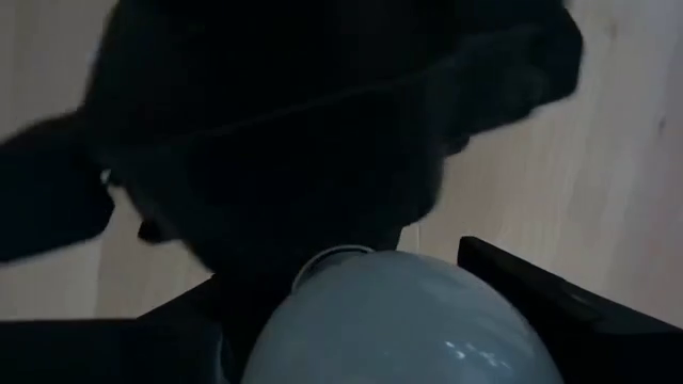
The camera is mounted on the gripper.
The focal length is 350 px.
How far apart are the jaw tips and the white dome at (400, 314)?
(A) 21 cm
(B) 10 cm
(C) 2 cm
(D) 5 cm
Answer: (D) 5 cm
